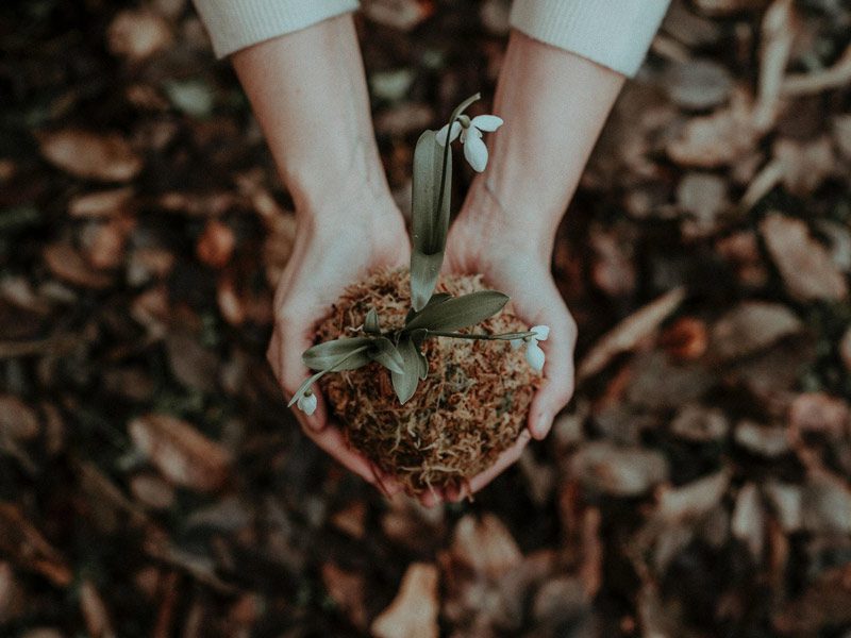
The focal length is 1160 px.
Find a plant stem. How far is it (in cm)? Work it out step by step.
Pixel: (448, 143)
Edge pixels: (437, 208), (470, 96)
Size in pixels = √((470 - 437)² + (208 - 96)²) = 117 px
Actual size ≈ 4.6 cm
Distance = focal length · actual size / size in pixels = 1160 · 4.6 / 117 = 45.6 cm
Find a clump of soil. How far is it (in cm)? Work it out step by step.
Pixel: (440, 402)
Edge pixels: (336, 304), (498, 453)
Size in pixels = √((498 - 336)² + (453 - 304)²) = 220 px
Actual size ≈ 10.3 cm
Distance = focal length · actual size / size in pixels = 1160 · 10.3 / 220 = 54.3 cm
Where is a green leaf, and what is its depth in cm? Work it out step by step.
Pixel: (428, 216)
Edge pixels: (421, 307), (432, 131)
Size in pixels = √((432 - 421)² + (307 - 131)²) = 176 px
Actual size ≈ 7.5 cm
Distance = focal length · actual size / size in pixels = 1160 · 7.5 / 176 = 49.4 cm
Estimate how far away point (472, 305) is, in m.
0.500
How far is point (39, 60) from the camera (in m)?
0.795
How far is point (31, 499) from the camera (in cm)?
72.4
